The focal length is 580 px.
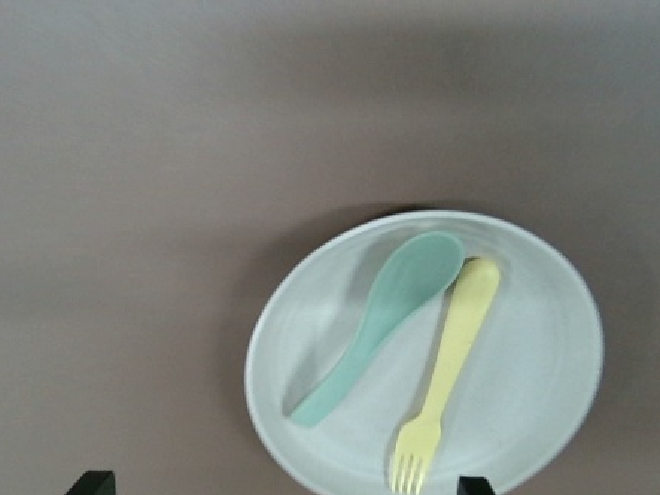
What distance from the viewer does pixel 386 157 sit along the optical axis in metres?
0.31

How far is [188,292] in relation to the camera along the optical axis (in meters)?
0.33

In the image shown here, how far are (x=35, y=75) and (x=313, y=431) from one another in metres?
0.25

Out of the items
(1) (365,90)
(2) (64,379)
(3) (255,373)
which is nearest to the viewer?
(1) (365,90)

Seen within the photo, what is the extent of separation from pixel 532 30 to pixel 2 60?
0.850ft

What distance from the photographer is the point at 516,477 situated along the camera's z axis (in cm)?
34.5

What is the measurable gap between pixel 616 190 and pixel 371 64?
15.0cm

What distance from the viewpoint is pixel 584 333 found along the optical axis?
322 mm

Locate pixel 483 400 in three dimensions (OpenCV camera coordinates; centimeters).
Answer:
(9.5, 9.5, 35.4)

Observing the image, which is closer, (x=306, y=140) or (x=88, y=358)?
(x=306, y=140)

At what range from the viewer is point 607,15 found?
11.41 inches

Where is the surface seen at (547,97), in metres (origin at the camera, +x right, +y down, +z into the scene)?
(0.111, -0.076, 0.301)

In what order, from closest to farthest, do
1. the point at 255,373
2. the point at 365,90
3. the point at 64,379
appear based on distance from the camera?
1. the point at 365,90
2. the point at 255,373
3. the point at 64,379

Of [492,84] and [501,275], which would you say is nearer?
[492,84]

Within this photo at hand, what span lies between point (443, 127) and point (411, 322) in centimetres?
11.0

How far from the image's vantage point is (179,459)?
1.194 ft

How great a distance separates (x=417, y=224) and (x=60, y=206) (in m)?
0.19

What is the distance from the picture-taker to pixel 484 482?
14.1cm

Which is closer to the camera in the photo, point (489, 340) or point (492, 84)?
point (492, 84)

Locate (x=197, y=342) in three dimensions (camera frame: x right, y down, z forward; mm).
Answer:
(-79, 56, 338)

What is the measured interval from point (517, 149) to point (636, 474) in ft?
0.80

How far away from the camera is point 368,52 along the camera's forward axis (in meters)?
0.29

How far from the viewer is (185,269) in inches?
12.71
